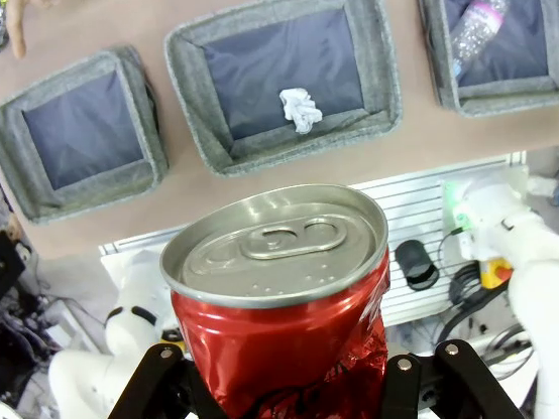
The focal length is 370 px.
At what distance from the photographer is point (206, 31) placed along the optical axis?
1.560ft

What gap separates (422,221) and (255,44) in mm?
554

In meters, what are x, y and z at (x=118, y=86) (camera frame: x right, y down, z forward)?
(-0.253, -0.195, 0.515)

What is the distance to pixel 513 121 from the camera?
549mm

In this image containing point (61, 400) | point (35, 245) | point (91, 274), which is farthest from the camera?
point (91, 274)

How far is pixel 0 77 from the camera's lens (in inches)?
19.39

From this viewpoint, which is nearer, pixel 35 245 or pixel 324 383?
pixel 324 383

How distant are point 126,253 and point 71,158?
33.3 cm

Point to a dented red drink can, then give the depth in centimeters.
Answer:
(277,312), 8.7 centimeters

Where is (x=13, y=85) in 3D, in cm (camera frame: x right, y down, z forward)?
(-47.5, -22.7, 50.3)

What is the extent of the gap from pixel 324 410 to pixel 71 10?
63.0 centimetres

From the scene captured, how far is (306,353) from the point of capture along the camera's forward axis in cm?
8.9

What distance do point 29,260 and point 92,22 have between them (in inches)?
72.89

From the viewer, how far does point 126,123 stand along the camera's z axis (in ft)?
1.786

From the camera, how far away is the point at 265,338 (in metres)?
0.088

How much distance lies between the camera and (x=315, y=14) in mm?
474

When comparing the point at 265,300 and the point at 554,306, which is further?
the point at 554,306

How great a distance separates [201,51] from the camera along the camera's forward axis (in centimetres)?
49.2
